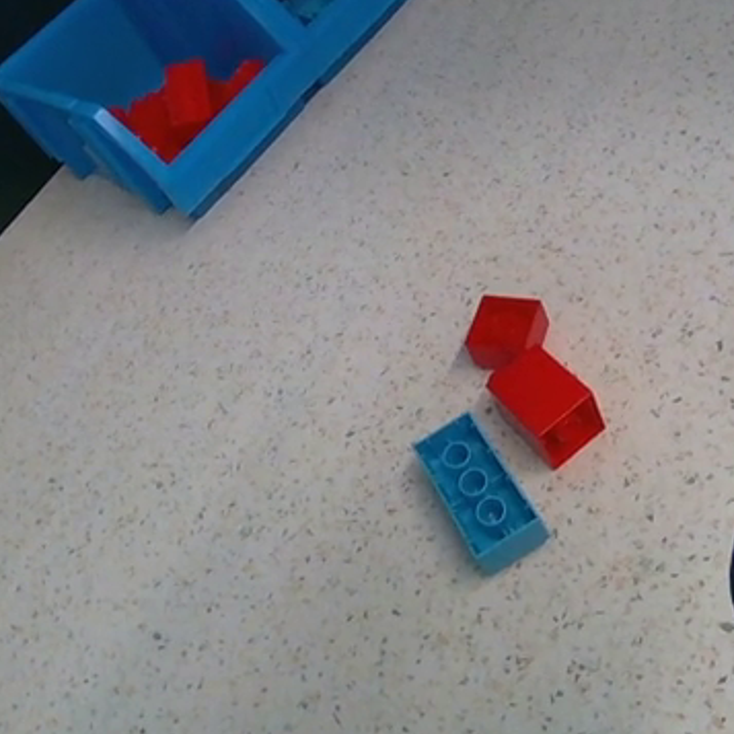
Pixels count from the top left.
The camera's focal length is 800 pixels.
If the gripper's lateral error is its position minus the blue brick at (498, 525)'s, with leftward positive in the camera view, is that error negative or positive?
positive
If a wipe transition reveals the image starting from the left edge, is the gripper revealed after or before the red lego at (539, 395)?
before
